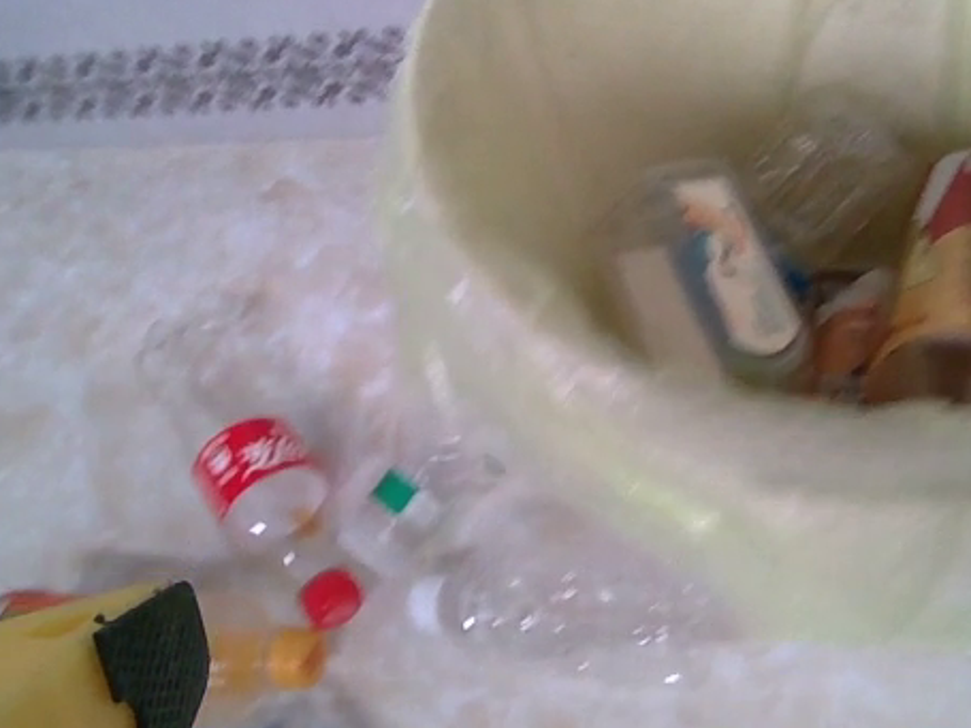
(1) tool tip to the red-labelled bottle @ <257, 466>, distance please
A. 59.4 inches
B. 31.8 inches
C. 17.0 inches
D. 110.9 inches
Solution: C
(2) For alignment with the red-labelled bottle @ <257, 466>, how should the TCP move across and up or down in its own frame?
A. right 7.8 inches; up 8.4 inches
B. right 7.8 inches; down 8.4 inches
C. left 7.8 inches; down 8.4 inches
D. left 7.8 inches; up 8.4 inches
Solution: C
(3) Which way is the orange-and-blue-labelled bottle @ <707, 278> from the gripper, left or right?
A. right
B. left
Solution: A
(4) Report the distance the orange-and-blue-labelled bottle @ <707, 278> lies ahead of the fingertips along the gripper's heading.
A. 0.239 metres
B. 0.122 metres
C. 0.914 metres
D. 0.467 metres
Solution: A
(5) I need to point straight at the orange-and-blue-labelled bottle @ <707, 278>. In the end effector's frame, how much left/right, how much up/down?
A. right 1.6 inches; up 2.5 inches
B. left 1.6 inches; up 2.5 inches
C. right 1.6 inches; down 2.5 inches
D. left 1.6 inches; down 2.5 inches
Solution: C
